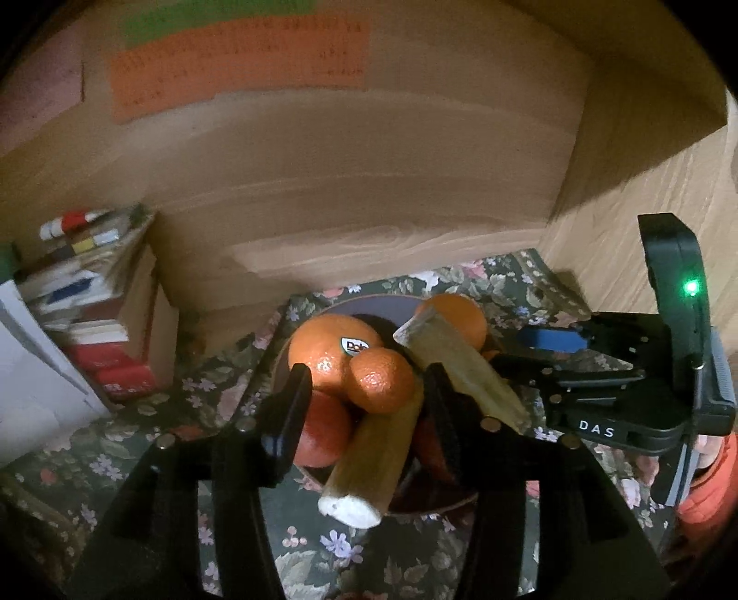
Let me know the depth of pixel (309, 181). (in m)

0.225

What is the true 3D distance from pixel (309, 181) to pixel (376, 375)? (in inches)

6.8

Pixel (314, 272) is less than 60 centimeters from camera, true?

yes

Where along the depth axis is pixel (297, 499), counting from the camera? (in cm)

14.5

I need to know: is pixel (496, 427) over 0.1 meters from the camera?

no

